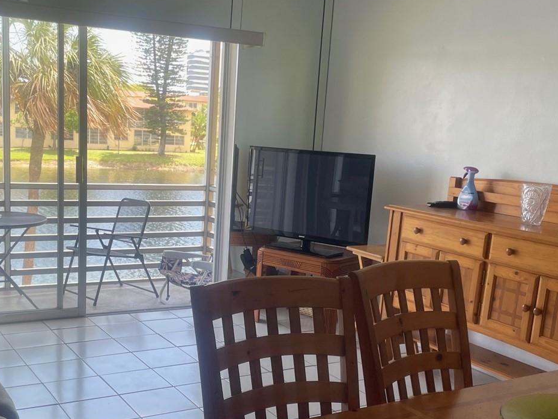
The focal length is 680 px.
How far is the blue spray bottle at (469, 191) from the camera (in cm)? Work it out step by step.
Edges: (467, 166), (467, 210)
True size ≈ 25.5 cm
Size in the image = 210 − 166 = 44 px
Distance from the camera = focal length × true size / size in the image = 680 × 25.5 / 44 = 394.1 cm
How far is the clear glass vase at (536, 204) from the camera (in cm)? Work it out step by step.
Edges: (535, 182), (535, 226)
True size ≈ 22.5 cm
Size in the image = 226 − 182 = 44 px
Distance from the camera = focal length × true size / size in the image = 680 × 22.5 / 44 = 347.7 cm
